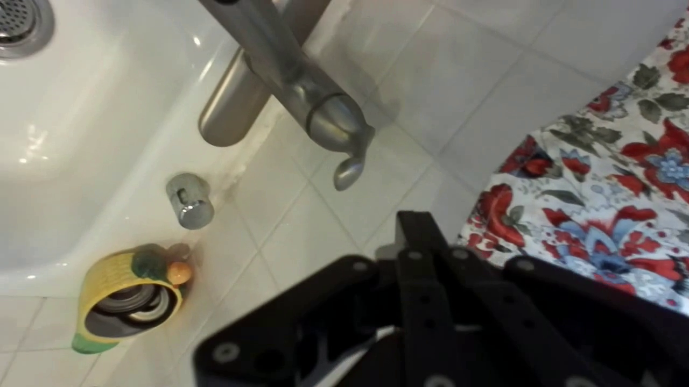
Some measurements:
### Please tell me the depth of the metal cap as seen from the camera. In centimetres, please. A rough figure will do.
46 centimeters

